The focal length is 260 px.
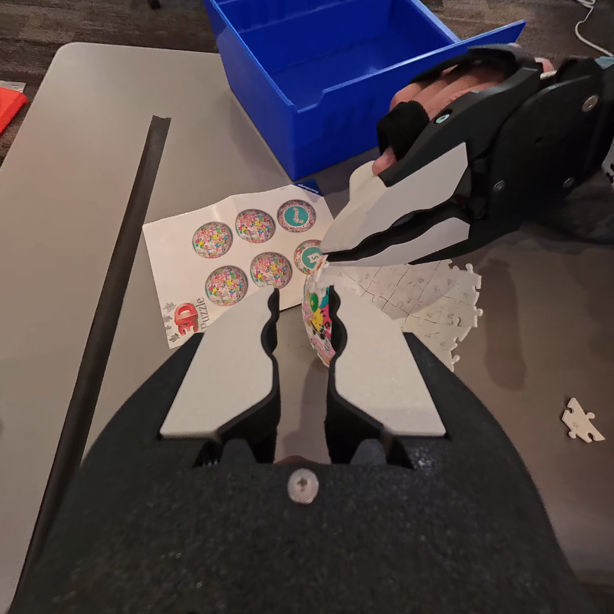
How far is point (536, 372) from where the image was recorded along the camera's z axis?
26.1 centimetres

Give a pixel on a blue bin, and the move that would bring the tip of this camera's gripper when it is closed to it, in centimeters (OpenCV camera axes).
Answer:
(332, 66), offset (3.9, -34.6, 23.8)

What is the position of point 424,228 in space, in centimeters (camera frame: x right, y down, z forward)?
(7.3, -4.8, 16.0)

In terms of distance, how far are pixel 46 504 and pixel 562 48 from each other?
267.0 centimetres

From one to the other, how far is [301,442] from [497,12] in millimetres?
2559

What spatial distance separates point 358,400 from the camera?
0.228 feet

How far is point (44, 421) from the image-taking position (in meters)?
0.228

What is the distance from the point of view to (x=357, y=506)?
0.152 ft

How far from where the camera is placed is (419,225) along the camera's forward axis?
0.163m

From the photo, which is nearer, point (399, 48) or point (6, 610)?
point (6, 610)

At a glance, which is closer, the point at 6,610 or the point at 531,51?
the point at 6,610

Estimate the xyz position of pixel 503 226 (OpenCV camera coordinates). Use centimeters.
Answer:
(12.5, -5.1, 16.3)

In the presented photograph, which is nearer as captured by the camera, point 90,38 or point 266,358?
point 266,358

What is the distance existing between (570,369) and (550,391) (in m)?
0.036

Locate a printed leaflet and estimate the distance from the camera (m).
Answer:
(232, 259), 0.283 m

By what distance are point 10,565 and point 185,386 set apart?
29.0 centimetres

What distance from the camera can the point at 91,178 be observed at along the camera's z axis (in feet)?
1.001

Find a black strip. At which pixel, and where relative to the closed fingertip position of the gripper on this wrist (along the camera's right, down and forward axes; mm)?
(122, 249), offset (-200, -53, 138)

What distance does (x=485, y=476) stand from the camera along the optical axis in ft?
0.177

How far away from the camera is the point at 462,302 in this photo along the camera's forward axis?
20.5 centimetres
